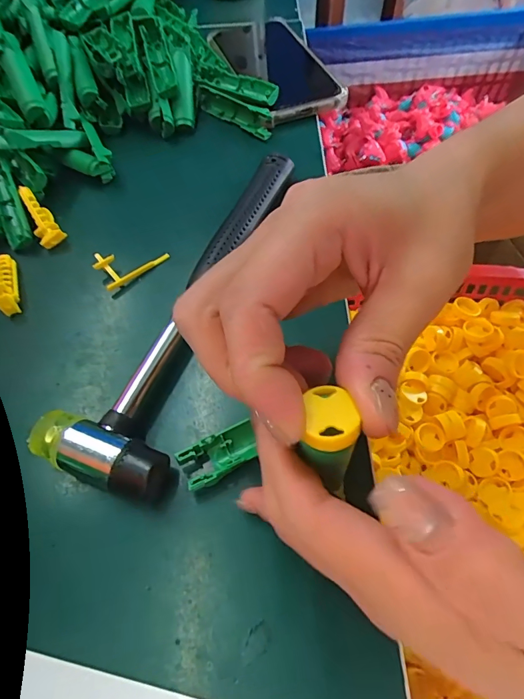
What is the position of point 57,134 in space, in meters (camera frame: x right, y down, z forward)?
(-0.147, -0.154, 0.300)

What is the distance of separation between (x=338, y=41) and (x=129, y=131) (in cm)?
94.6

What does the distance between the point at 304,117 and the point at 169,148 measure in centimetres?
11.1

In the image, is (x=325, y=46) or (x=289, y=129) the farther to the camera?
(x=325, y=46)

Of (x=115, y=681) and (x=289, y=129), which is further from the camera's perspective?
(x=289, y=129)

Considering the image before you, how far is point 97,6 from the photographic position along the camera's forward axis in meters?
0.355

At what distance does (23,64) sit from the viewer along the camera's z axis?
0.300 meters

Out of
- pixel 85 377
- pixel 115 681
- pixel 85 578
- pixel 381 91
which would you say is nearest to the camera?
pixel 115 681

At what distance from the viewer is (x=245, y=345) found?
116mm

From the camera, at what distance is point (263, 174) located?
0.928 feet

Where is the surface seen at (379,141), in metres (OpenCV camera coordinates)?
(0.270, -0.478, 0.959)

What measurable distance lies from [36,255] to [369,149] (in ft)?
2.830

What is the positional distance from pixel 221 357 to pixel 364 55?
123.3 cm

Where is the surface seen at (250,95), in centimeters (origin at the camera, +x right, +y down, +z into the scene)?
(-0.9, -20.3, 33.4)

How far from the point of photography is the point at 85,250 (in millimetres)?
278

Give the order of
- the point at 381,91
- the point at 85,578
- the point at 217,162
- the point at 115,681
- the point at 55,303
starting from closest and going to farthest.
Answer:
1. the point at 115,681
2. the point at 85,578
3. the point at 55,303
4. the point at 217,162
5. the point at 381,91

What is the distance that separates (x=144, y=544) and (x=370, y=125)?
1.077 metres

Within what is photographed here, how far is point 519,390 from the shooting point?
29.3 cm

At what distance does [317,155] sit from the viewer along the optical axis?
319 millimetres

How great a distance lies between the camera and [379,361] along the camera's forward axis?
128 mm

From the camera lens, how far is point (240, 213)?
26.3 cm

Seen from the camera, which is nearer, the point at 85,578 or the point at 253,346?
the point at 253,346

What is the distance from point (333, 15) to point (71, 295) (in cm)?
124.3
